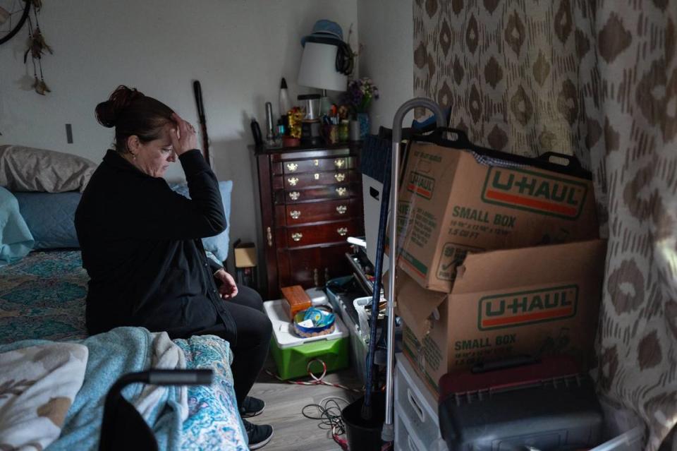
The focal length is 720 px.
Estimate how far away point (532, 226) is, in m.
1.821
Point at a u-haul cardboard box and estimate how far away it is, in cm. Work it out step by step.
Position in the image: (504, 308)
Endpoints: (405, 337), (601, 282)
Apparent size = sqrt((601 - 405)^2 + (337 - 282)^2) = 204 px
Real size: about 51.8 cm
Depth = focal length * real size / apparent size = 720 * 51.8 / 204 = 182.8 cm
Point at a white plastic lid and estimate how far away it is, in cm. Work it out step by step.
Position in the image: (288, 327)
Endpoints: (266, 313), (348, 336)
Apparent size = sqrt((348 - 266)^2 + (336 - 313)^2) = 85 px
Real size: about 35.6 cm
Depth = focal length * real size / apparent size = 720 * 35.6 / 85 = 301.6 cm
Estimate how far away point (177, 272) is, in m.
2.272
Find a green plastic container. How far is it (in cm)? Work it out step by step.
Position in the image: (305, 348)
Endpoints: (273, 334), (349, 363)
Apparent size = sqrt((349 - 273)^2 + (363 - 334)^2) = 81 px
Real size: about 33.2 cm
Depth = focal length * real size / apparent size = 720 * 33.2 / 81 = 295.1 cm
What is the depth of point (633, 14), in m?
1.636
